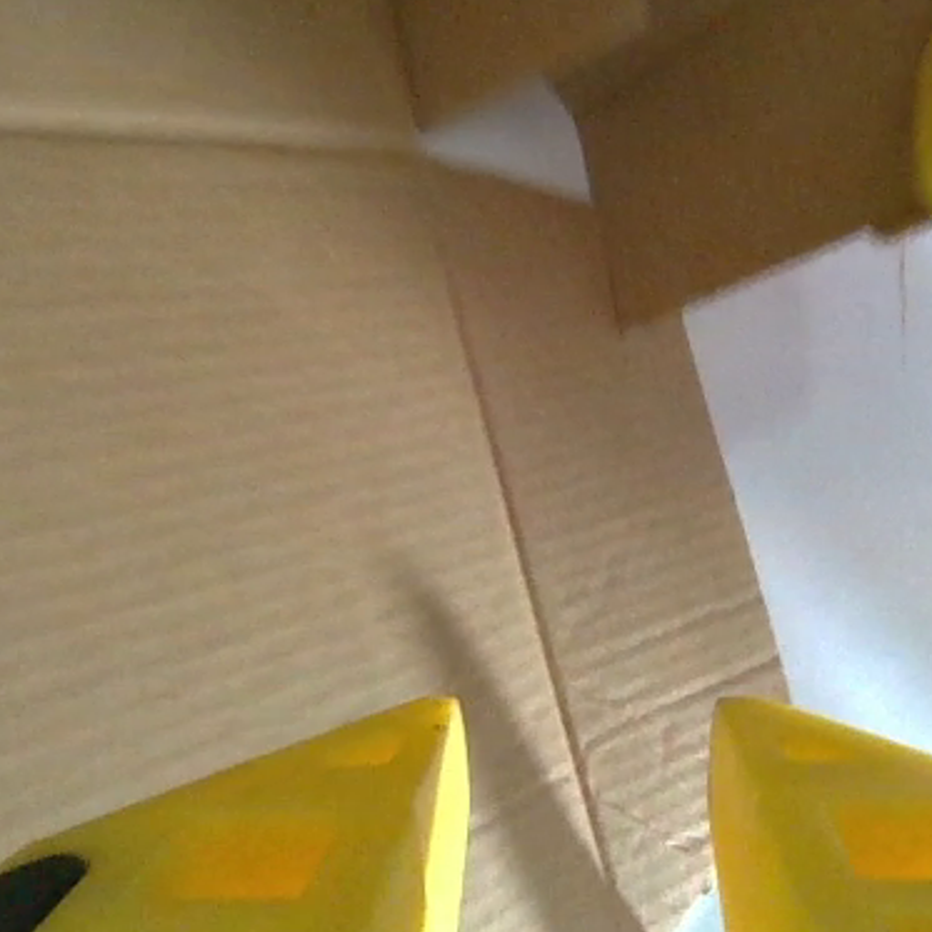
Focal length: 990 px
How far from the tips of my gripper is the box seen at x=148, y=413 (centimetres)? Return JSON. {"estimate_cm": 9.0}
